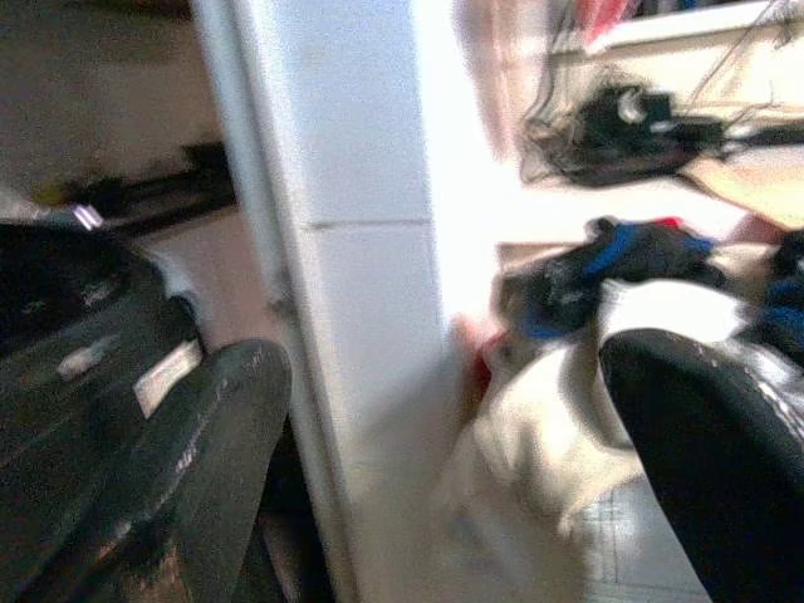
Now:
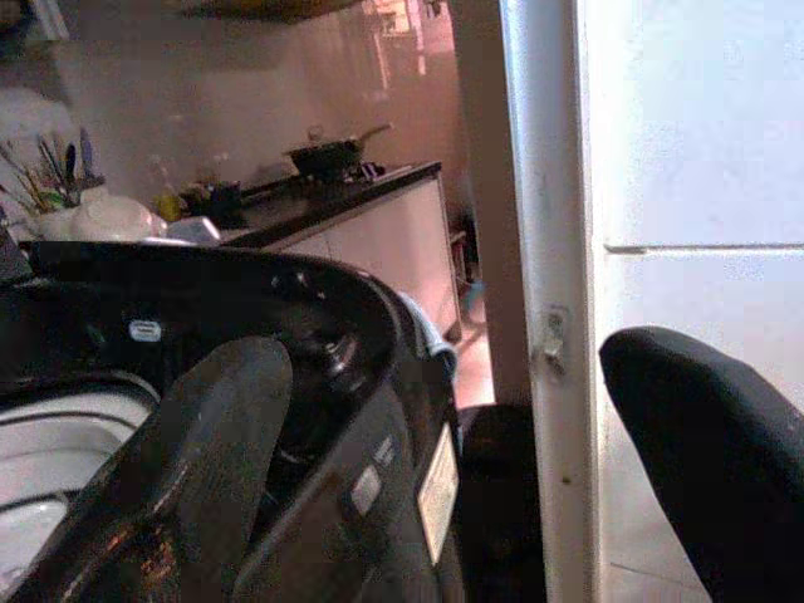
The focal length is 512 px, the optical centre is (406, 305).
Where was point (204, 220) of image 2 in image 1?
[78, 208]
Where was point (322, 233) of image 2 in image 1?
[204, 222]
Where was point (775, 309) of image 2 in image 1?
[407, 264]
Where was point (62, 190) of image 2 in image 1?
out of view
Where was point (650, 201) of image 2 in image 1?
[326, 190]
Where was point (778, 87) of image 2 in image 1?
[380, 119]
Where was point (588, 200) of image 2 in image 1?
[290, 189]
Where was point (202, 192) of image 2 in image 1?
[87, 181]
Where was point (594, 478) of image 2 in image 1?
[329, 396]
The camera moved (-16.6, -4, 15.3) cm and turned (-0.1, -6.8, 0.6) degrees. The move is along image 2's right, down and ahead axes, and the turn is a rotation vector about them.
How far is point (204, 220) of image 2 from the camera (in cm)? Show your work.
Same point in image 1: (78, 208)
Lens distortion: small
Without the rotation = (78, 208) rotated by (0.1, 6.8, -0.6) degrees = (157, 216)
Disparity in x = 157 - 204 = -47 px
Pixels from centre = 157 - 406 = -249 px
Depth = (focal length × move right - pixels from centre × move ahead) / disparity = (512 × (-16.6) - (-249) × 15.3) / (-47) = (-8499.2 - (-3809.7)) / (-47) = -4689.5 / (-47) = 99.8 cm
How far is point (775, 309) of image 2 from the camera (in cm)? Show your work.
Same point in image 1: (407, 264)
Lens distortion: small
Without the rotation = (407, 264) rotated by (0.1, 6.8, -0.6) degrees = (468, 262)
Disparity in x = 468 - 775 = -307 px
Pixels from centre = 468 - 406 = 62 px
Depth = (focal length × move right - pixels from centre × move ahead) / disparity = (512 × (-16.6) - 62 × 15.3) / (-307) = (-8499.2 - 948.6) / (-307) = -9447.8 / (-307) = 30.8 cm
